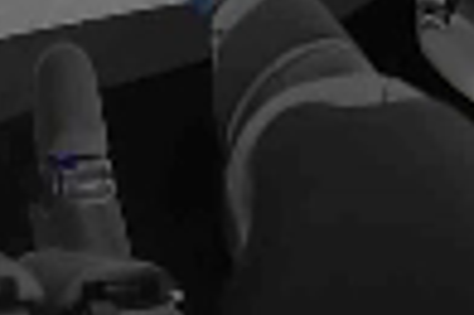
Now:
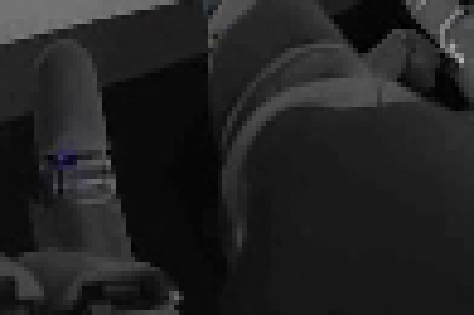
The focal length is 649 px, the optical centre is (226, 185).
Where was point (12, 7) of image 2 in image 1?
out of view
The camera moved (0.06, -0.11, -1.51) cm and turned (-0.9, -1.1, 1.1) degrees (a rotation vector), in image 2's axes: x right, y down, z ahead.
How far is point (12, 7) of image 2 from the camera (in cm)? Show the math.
In image 1: out of view, so can't triangulate
Depth ≈ 29.8 cm
